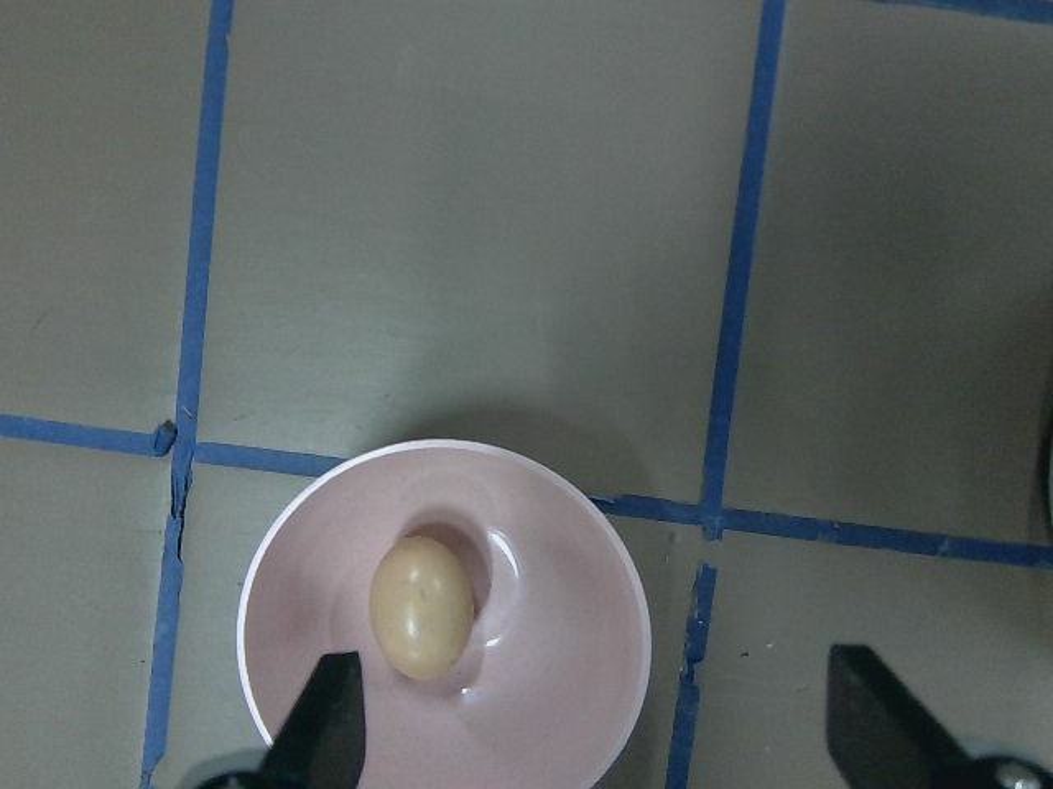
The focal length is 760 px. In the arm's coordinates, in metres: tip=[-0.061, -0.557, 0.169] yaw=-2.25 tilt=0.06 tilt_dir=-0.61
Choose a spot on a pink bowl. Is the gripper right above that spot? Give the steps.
Pink bowl: at (568, 544)
Where the gripper would land: (564, 526)
Gap right in the picture ~ 0.002 m
Gap up in the picture ~ -0.010 m
Picture right, in the arm's axes = (cos(yaw), sin(yaw)) = (cos(-2.25), sin(-2.25)) = (-0.628, -0.778)
Picture up, in the arm's axes = (-sin(yaw), cos(yaw)) = (0.778, -0.628)
Move = gap right * picture right + gap up * picture up = 0.002 * (-0.628, -0.778) + (-0.010) * (0.778, -0.628) = (-0.009, 0.005) m
Target = tip + move = (-0.061, -0.557) + (-0.009, 0.005) = (-0.070, -0.552) m
Distance to move = sqrt((-0.009)**2 + 0.005**2) = 0.010 m
Lined up (within 0.02 m)? 0.010 < 0.02, so yes
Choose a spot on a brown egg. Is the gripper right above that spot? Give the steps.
Brown egg: at (423, 610)
Where the gripper would land: (564, 526)
Gap right in the picture ~ -0.056 m
Gap up in the picture ~ -0.031 m
Picture right, in the arm's axes = (cos(yaw), sin(yaw)) = (cos(-2.25), sin(-2.25)) = (-0.628, -0.778)
Picture up, in the arm's axes = (-sin(yaw), cos(yaw)) = (0.778, -0.628)
Move = gap right * picture right + gap up * picture up = -0.056 * (-0.628, -0.778) + (-0.031) * (0.778, -0.628) = (0.011, 0.063) m
Target = tip + move = (-0.061, -0.557) + (0.011, 0.063) = (-0.050, -0.494) m
Distance to move = sqrt(0.011**2 + 0.063**2) = 0.064 m
Lined up (within 0.02 m)? 0.064 >= 0.02, so no
